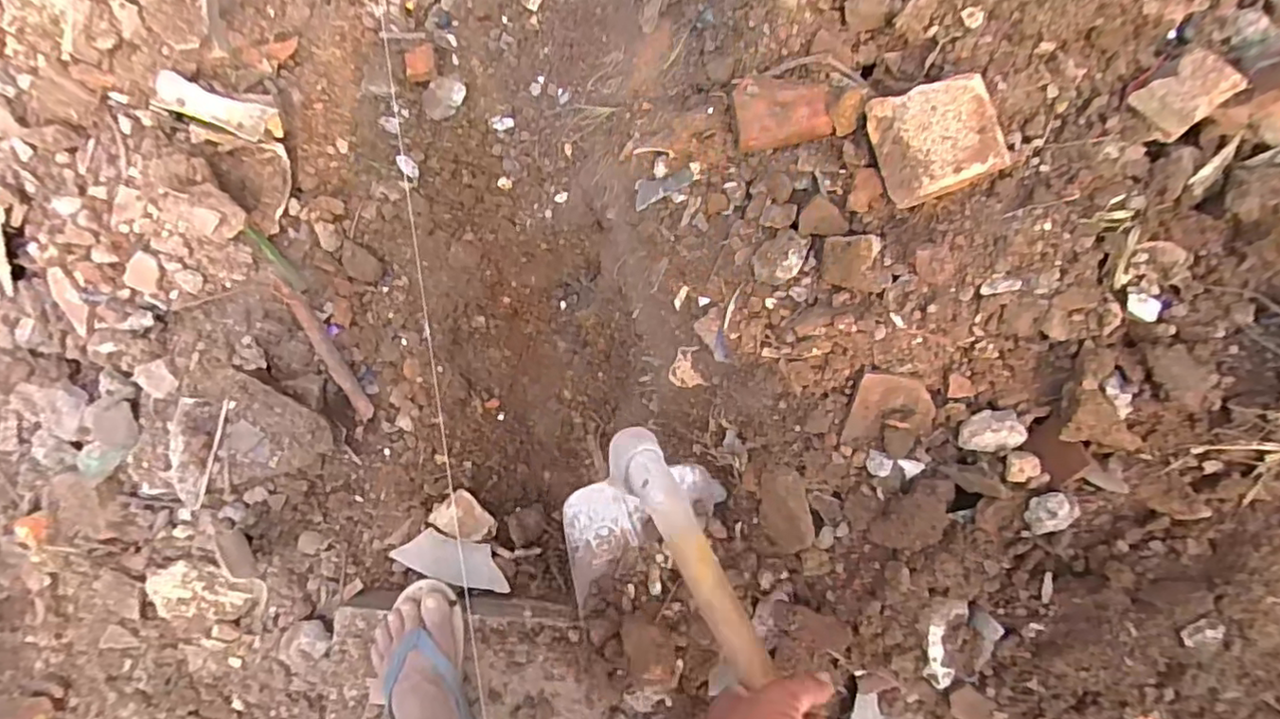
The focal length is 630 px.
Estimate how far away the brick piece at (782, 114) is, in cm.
68.7
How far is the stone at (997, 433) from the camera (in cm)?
63.9
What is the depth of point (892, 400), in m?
0.668
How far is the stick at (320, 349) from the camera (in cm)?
88.4
